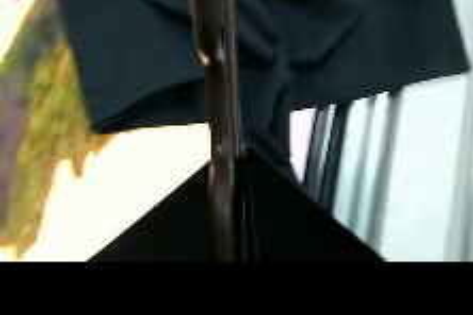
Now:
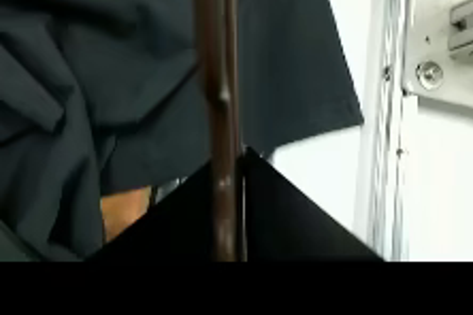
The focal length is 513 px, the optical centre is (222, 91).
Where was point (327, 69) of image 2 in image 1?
[445, 30]
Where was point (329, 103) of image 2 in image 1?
[446, 55]
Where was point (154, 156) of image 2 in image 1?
[324, 86]
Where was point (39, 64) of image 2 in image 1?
[257, 20]
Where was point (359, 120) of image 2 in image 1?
[468, 69]
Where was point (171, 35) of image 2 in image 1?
[337, 3]
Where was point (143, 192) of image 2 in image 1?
[316, 111]
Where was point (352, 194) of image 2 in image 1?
[461, 123]
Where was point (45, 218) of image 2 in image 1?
[267, 117]
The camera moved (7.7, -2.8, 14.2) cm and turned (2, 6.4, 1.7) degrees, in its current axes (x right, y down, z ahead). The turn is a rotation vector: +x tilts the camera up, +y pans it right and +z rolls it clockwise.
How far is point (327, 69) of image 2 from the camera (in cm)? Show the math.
In image 1: (445, 30)
Lens distortion: small
Without the rotation = (445, 30) rotated by (-2, -6.4, -1.7) degrees = (378, 45)
Disparity in x = 378 − 327 = 51 px
Pixels from centre = 378 − 222 = 156 px
Depth = (focal length × move right − pixels from centre × move ahead) ÷ disparity = (513 × 7.7 − 156 × 14.2) ÷ 51 = (3950.1 − 2215.2) ÷ 51 = 1734.9 ÷ 51 = 34.0 cm
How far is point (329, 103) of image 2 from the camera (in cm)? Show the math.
In image 1: (446, 55)
Lens distortion: small
Without the rotation = (446, 55) rotated by (-2, -6.4, -1.7) degrees = (379, 69)
Disparity in x = 379 − 329 = 50 px
Pixels from centre = 379 − 222 = 157 px
Depth = (focal length × move right − pixels from centre × move ahead) ÷ disparity = (513 × 7.7 − 157 × 14.2) ÷ 50 = (3950.1 − 2229.4) ÷ 50 = 1720.7 ÷ 50 = 34.4 cm
